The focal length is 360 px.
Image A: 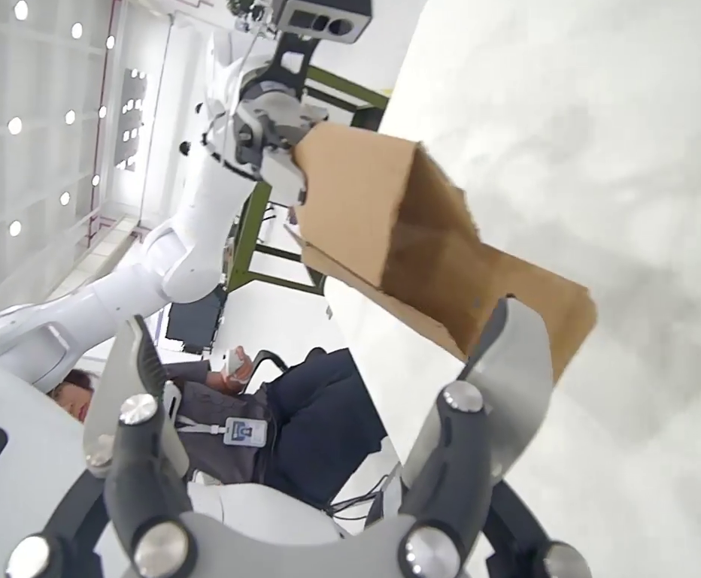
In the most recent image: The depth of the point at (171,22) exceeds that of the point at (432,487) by 203.6 inches.
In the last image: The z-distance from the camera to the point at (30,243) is 198.7 inches.
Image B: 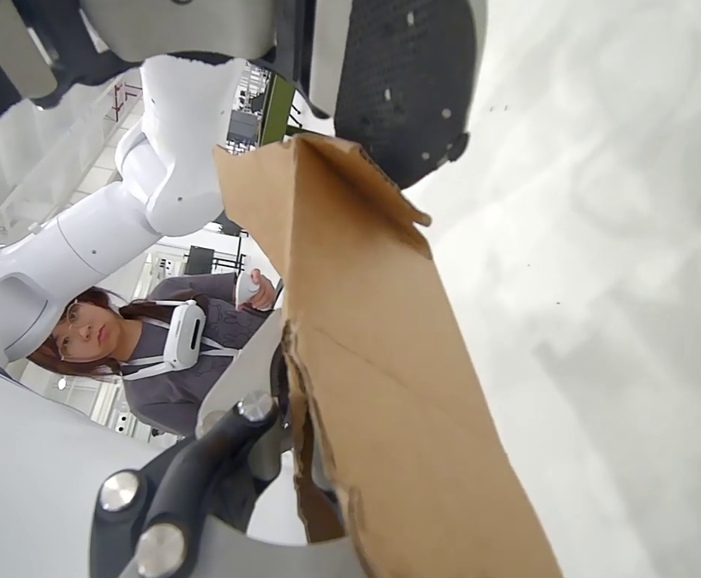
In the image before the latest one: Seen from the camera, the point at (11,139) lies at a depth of 167.1 inches.
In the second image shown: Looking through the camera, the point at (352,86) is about 3.9 inches away.
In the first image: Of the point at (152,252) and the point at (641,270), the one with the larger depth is the point at (152,252).
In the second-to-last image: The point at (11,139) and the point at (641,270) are 257.7 inches apart.
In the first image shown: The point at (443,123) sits 20.7 inches from the camera.
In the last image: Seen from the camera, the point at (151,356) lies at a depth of 32.5 inches.
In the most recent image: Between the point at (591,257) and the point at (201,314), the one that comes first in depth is the point at (591,257).
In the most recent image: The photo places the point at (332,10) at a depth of 3.4 inches.
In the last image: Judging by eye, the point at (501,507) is 2.7 inches from the camera.
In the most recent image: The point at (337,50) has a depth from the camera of 3.7 inches.
